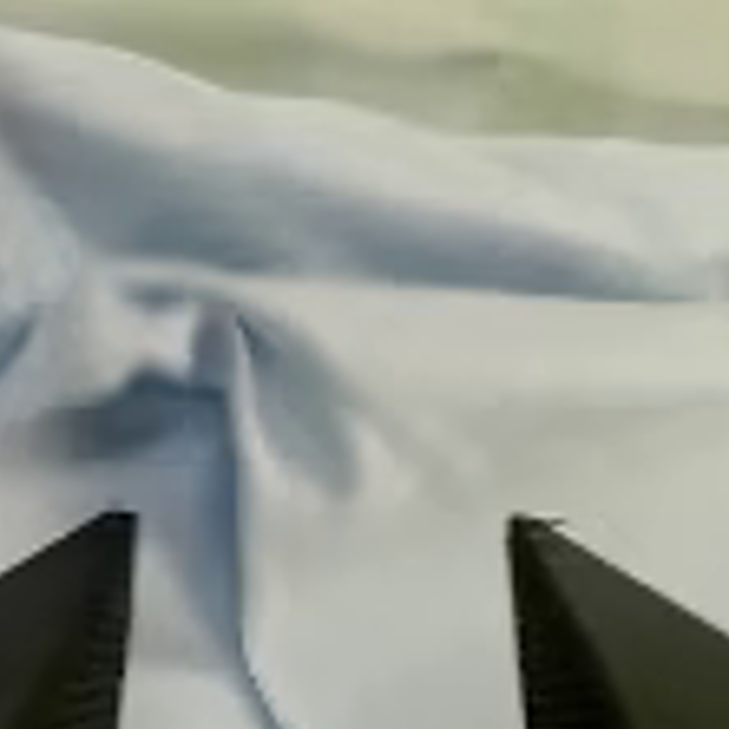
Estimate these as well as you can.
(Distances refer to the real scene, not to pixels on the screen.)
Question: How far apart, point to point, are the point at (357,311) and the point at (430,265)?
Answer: 0.7 inches.

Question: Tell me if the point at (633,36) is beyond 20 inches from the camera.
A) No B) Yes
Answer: A

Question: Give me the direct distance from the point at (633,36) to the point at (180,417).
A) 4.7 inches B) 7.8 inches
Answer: A

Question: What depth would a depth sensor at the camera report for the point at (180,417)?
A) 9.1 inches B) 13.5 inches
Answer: A

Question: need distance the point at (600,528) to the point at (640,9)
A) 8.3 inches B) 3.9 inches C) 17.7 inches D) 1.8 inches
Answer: B

